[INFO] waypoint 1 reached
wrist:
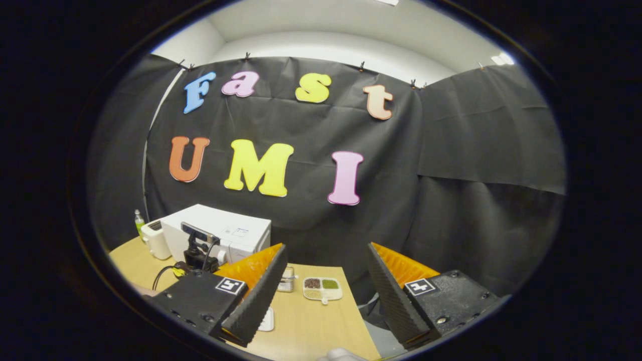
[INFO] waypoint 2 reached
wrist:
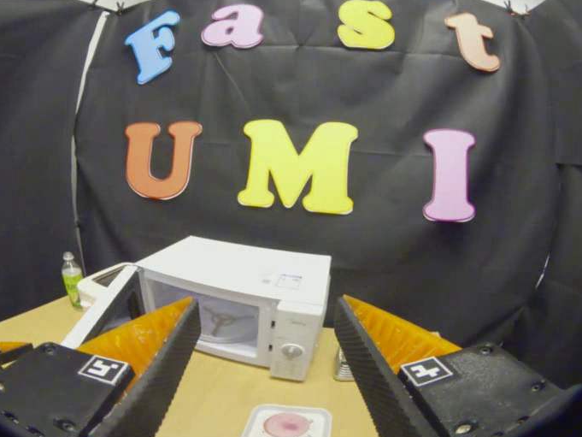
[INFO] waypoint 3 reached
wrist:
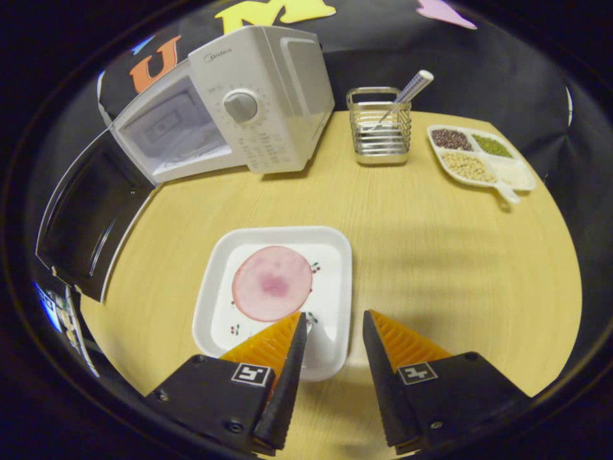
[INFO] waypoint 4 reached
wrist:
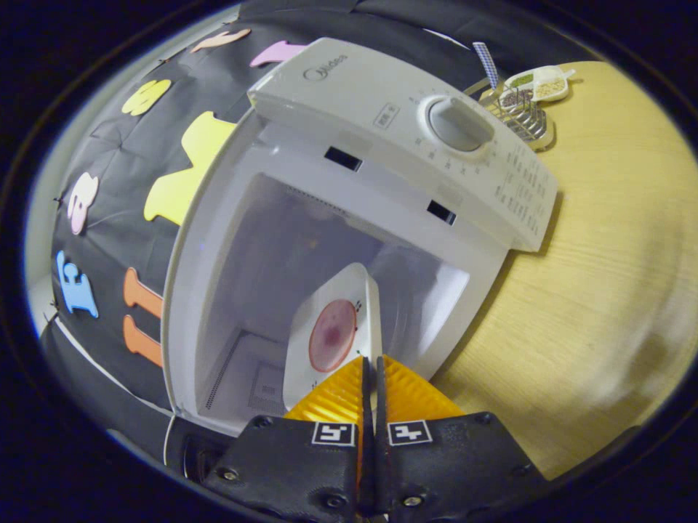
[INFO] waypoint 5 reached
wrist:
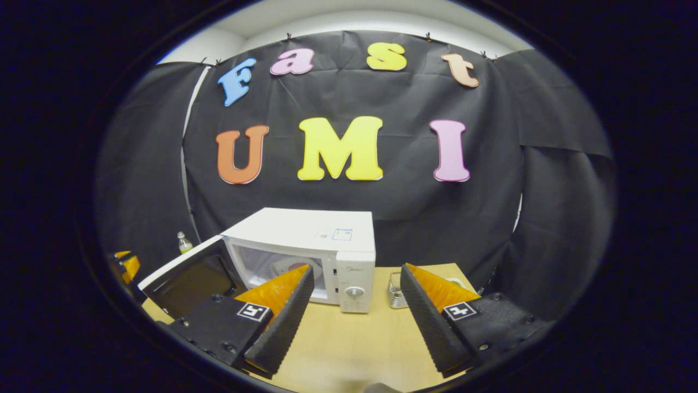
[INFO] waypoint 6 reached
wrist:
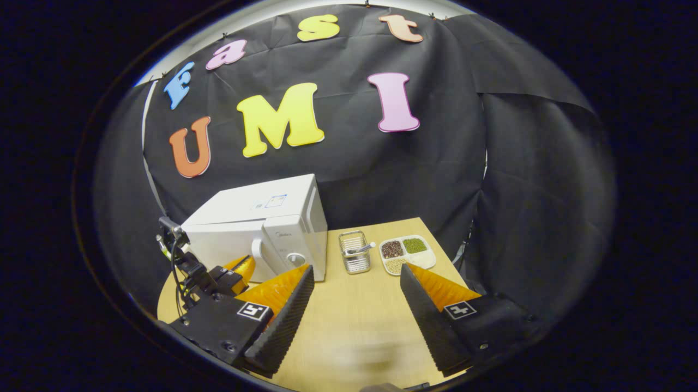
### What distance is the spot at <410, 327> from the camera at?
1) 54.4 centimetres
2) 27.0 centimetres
2) 27.0 centimetres

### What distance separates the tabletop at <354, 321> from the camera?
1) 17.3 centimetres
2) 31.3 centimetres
2) 31.3 centimetres

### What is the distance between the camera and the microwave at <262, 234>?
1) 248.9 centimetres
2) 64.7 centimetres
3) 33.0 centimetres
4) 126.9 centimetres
3) 33.0 centimetres

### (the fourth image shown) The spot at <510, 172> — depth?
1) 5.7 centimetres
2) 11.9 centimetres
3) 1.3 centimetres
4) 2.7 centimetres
2) 11.9 centimetres

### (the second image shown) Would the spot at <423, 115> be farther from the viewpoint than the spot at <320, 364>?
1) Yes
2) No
1) Yes

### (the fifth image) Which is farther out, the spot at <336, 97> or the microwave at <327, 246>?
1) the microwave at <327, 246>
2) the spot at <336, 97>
2) the spot at <336, 97>

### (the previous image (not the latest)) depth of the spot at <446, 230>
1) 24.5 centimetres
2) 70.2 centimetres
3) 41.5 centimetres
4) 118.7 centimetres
2) 70.2 centimetres

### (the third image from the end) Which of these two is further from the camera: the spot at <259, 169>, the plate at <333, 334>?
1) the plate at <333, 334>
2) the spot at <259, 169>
1) the plate at <333, 334>

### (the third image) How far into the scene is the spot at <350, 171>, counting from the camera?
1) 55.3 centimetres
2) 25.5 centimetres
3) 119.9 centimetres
2) 25.5 centimetres

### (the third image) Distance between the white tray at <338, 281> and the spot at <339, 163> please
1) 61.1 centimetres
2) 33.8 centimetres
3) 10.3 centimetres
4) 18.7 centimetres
4) 18.7 centimetres

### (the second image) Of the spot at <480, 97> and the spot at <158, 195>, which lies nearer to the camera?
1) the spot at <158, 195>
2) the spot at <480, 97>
2) the spot at <480, 97>

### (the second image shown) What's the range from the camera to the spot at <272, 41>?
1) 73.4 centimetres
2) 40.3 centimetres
1) 73.4 centimetres

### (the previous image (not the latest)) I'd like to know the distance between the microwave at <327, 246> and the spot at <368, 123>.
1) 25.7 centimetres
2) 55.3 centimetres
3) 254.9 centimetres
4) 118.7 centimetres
2) 55.3 centimetres

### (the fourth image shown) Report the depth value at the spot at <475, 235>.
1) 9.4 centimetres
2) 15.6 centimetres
2) 15.6 centimetres

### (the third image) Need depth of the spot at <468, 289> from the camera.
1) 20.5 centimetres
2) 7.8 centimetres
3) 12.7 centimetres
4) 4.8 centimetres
3) 12.7 centimetres

